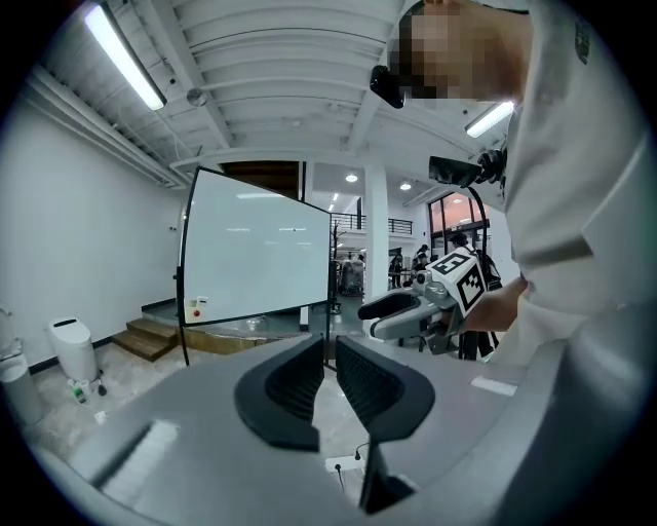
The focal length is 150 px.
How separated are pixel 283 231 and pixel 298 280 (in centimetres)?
40.9

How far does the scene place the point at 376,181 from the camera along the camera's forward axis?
1.88 m

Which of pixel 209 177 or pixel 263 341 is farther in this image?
pixel 263 341

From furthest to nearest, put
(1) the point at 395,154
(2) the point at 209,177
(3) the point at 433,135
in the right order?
(1) the point at 395,154, (3) the point at 433,135, (2) the point at 209,177

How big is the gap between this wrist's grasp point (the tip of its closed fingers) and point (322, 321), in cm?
238.3

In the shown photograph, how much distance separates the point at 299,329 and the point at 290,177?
7.965 ft

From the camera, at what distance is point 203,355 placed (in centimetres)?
147.3

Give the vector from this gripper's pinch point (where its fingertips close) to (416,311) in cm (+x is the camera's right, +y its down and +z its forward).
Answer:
(11.5, 1.7, 8.1)

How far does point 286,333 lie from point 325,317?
82.1cm

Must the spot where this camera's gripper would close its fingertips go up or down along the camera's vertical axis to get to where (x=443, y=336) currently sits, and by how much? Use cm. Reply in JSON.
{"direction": "down", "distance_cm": 6.6}

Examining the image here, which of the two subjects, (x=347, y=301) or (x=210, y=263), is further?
(x=347, y=301)

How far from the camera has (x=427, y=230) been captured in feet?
19.87

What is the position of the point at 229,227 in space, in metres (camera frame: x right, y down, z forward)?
(-0.583, -0.201, 0.831)

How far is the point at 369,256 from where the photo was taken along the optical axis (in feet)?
6.40

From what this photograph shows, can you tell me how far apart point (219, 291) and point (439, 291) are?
99.1 centimetres

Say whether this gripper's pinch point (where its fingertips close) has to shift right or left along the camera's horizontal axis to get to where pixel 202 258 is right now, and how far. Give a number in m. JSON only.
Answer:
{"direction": "left", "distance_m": 0.688}

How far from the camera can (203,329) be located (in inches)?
63.88

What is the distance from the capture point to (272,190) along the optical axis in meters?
1.04

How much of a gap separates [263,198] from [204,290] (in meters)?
0.69

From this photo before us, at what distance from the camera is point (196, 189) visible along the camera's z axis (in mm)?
666

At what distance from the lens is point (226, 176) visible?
79.0 centimetres

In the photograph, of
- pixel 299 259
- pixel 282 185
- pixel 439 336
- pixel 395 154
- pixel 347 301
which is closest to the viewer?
pixel 439 336

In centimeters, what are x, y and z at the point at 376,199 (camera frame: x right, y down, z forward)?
(63.6, -78.8, 186.4)

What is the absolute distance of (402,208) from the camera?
594.4cm

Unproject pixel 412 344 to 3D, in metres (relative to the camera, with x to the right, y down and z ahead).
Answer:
(1.282, 1.258, 1.988)

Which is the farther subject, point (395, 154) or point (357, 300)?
point (357, 300)

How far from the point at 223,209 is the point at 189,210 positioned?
19.5 cm
